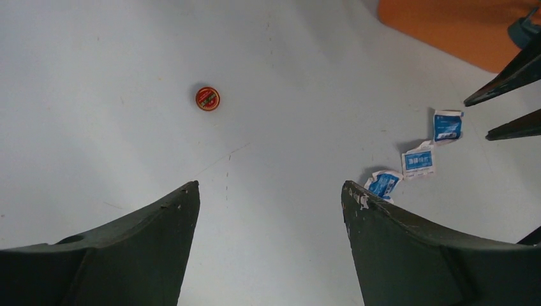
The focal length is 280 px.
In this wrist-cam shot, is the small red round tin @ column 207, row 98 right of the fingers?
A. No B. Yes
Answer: A. No
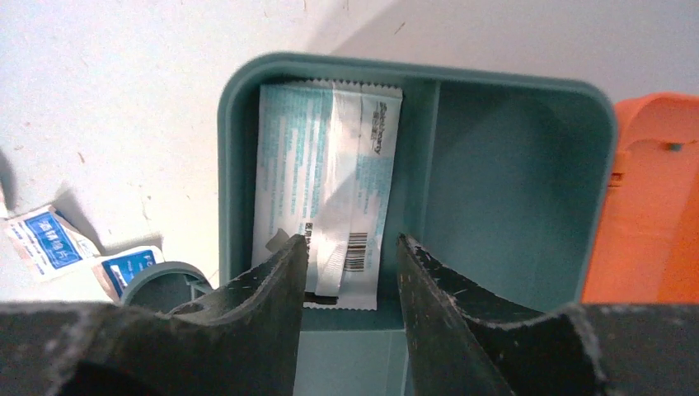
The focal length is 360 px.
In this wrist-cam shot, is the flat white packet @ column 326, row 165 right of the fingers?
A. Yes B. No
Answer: B. No
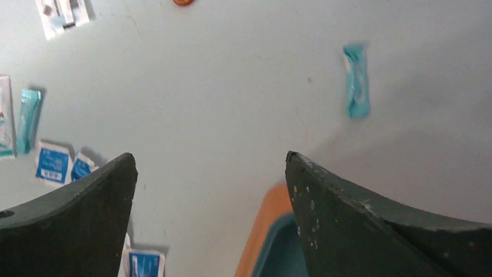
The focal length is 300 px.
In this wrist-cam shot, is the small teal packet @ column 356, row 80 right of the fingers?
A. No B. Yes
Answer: B. Yes
